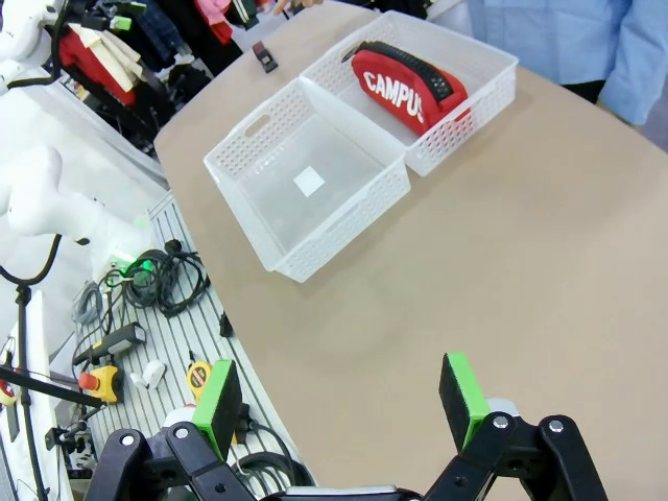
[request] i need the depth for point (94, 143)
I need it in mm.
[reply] 1640
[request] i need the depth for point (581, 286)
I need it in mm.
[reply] 345
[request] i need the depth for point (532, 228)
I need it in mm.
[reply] 396
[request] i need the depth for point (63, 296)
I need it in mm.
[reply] 1866
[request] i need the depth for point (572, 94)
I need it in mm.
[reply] 439
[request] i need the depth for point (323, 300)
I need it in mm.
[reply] 476
